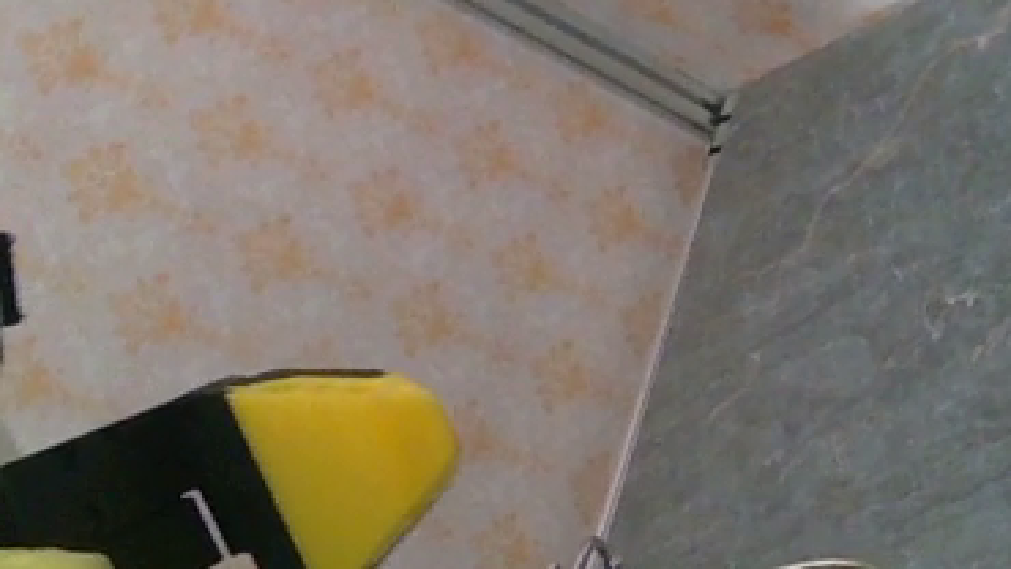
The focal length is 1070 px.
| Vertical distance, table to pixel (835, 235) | 0.0 centimetres |
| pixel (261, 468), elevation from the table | 33.2 centimetres |
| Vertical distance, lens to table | 37.0 centimetres |
